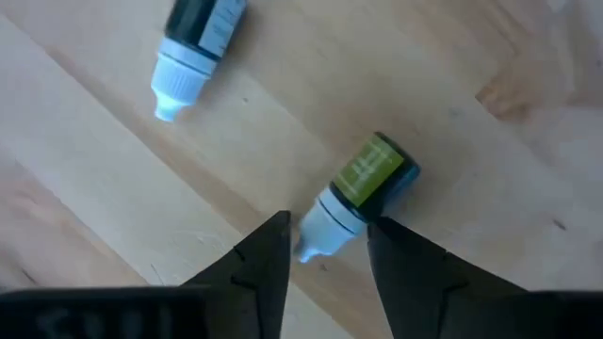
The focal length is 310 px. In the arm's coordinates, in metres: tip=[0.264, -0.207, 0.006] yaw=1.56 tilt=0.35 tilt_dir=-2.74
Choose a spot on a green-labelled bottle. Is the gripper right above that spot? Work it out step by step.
Green-labelled bottle: pixel (366, 179)
Spot straight below the gripper: (332, 226)
Offset right in the picture ≈ 0.011 m
Offset up in the picture ≈ 0.017 m
Picture right, in the arm's axes = (cos(yaw), sin(yaw)) = (cos(1.56), sin(1.56)) = (0.011, 1.000)
Picture up, in the arm's axes = (-sin(yaw), cos(yaw)) = (-1.000, 0.011)
Move = offset right × picture right + offset up × picture up = 0.011 × (0.011, 1.000) + 0.017 × (-1.000, 0.011) = (-0.017, 0.011) m
Target = tip + move = (0.264, -0.207) + (-0.017, 0.011) = (0.247, -0.196) m
Distance to move = √((-0.017)² + 0.011²) = 0.02025 m
Lined up (within 0.02 m)? 0.02025 ≥ 0.02, so no
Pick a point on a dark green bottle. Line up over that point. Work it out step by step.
Dark green bottle: pixel (193, 42)
Spot straight below the gripper: (332, 226)
Offset right in the picture ≈ -0.045 m
Offset up in the picture ≈ 0.062 m
Picture right, in the arm's axes = (cos(yaw), sin(yaw)) = (cos(1.56), sin(1.56)) = (0.011, 1.000)
Picture up, in the arm's axes = (-sin(yaw), cos(yaw)) = (-1.000, 0.011)
Move = offset right × picture right + offset up × picture up = -0.045 × (0.011, 1.000) + 0.062 × (-1.000, 0.011) = (-0.062, -0.044) m
Target = tip + move = (0.264, -0.207) + (-0.062, -0.044) = (0.202, -0.251) m
Distance to move = √((-0.062)² + (-0.044)²) = 0.076 m
Lined up already (within 0.02 m)? 0.076 ≥ 0.02, so no
